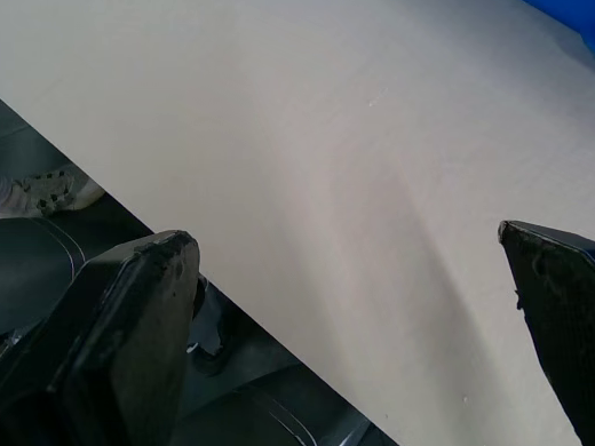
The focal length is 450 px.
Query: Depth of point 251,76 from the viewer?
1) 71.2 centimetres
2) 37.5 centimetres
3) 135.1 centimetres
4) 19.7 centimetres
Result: 4
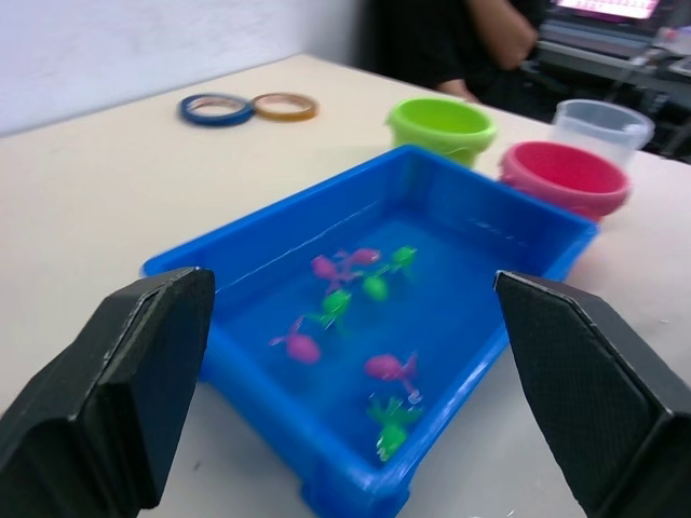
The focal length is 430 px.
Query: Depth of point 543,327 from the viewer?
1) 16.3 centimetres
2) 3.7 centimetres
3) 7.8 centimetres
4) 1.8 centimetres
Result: 3
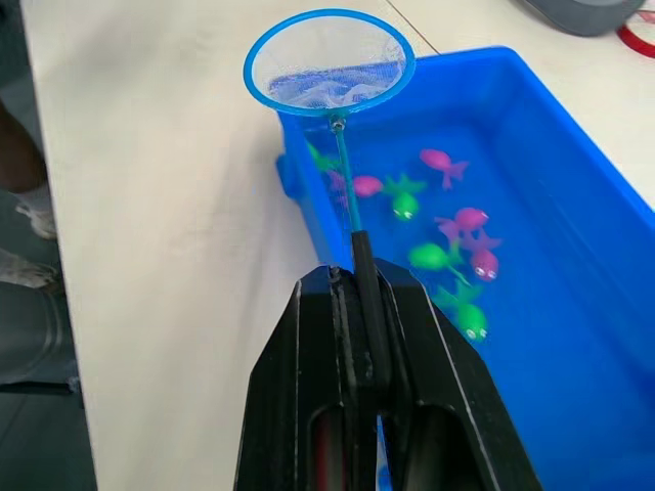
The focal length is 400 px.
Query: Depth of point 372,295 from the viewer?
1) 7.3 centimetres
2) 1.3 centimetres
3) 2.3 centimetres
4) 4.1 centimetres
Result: 1
